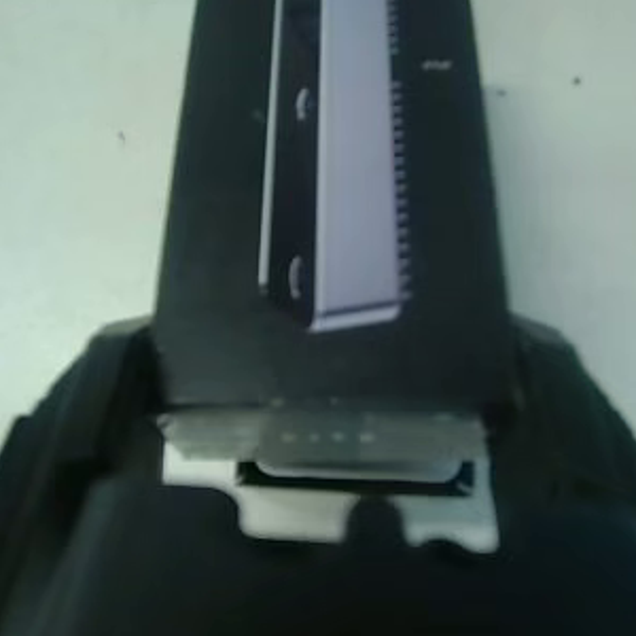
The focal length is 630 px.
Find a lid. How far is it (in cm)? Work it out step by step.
Location: (329, 187)
Edges: (175, 177), (488, 161)
Apparent size = √((488 - 175)² + (177 - 161)²) = 313 px
Real size ≈ 5.3 cm
Distance = focal length × real size / apparent size = 630 × 5.3 / 313 = 10.7 cm
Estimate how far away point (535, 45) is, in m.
0.17
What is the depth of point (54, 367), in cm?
15.5
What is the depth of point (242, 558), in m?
0.05
